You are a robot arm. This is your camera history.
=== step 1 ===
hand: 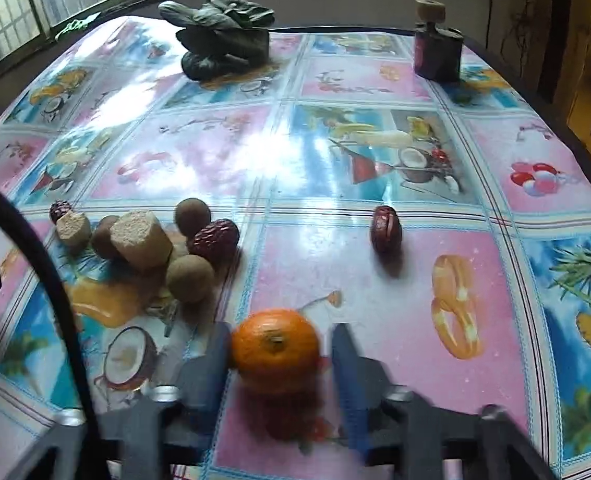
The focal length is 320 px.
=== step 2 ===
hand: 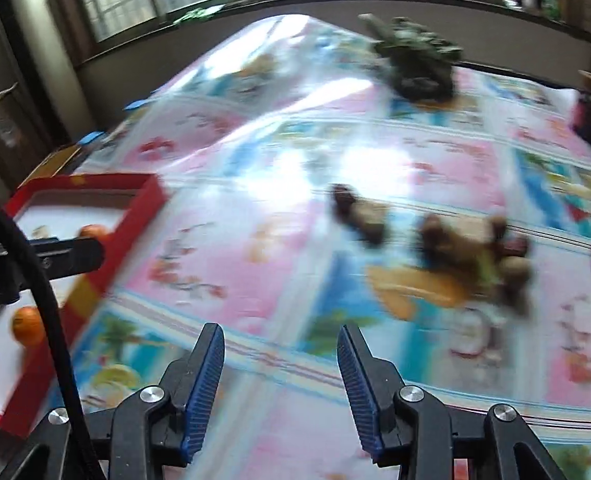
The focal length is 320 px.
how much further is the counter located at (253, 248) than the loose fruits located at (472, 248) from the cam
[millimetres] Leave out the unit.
57
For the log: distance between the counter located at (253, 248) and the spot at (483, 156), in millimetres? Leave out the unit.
247
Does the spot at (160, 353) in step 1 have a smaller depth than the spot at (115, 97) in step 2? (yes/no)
Yes
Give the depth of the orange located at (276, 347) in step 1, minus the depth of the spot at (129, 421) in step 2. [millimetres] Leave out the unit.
46
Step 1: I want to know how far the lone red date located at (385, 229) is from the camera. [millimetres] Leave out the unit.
151
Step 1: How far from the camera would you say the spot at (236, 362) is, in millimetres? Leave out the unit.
109
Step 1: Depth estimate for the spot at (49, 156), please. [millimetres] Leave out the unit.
288
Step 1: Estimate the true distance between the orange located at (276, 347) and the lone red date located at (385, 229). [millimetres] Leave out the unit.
79
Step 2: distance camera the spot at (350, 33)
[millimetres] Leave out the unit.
522
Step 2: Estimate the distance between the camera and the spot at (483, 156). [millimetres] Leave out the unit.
281
